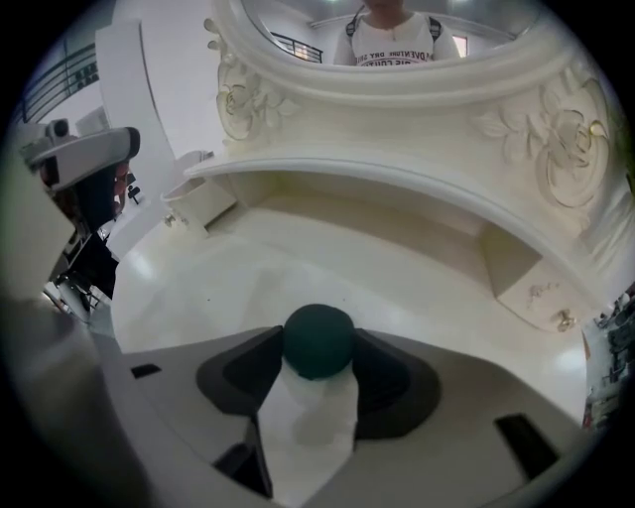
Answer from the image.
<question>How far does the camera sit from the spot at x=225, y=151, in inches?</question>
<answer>Maybe 11.8in.</answer>
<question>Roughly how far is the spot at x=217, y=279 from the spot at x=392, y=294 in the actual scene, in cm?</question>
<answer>It comes to 18.7cm.</answer>
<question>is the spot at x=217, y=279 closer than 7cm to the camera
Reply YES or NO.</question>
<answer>NO</answer>
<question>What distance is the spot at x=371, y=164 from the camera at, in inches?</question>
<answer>About 4.0in from the camera.</answer>
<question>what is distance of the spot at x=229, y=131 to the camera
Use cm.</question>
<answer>Its depth is about 25.0cm.</answer>
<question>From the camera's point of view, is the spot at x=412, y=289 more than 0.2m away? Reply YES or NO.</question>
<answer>NO</answer>
